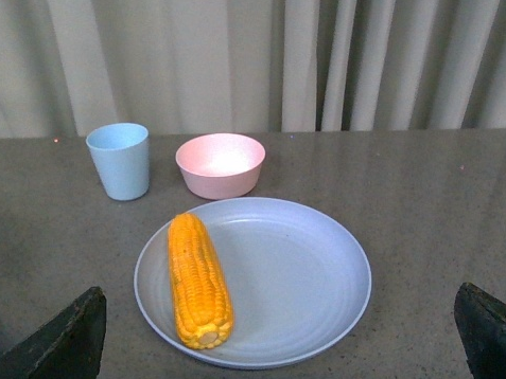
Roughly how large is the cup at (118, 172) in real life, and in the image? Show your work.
True size: about 10.1 cm
Opposite edges: (116, 124), (120, 200)
Size in pixels = sqrt((120 - 116)^2 + (200 - 124)^2) = 76 px
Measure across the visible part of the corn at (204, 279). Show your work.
True size: about 4.6 cm
Opposite edges: (171, 283), (224, 277)
Size in pixels = sqrt((224 - 171)^2 + (283 - 277)^2) = 53 px
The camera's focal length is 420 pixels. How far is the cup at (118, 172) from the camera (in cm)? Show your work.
Depth = focal length * true size / size in pixels = 420 * 10.1 / 76 = 55.8 cm
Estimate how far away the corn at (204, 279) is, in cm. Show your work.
Depth = focal length * true size / size in pixels = 420 * 4.6 / 53 = 36.5 cm
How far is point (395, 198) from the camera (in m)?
0.542
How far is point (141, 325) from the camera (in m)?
0.374
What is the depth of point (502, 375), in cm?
8.3
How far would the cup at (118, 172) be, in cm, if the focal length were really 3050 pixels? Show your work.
Depth = focal length * true size / size in pixels = 3050 * 10.1 / 76 = 405.3 cm
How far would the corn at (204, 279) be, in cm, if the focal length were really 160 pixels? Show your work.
Depth = focal length * true size / size in pixels = 160 * 4.6 / 53 = 13.9 cm
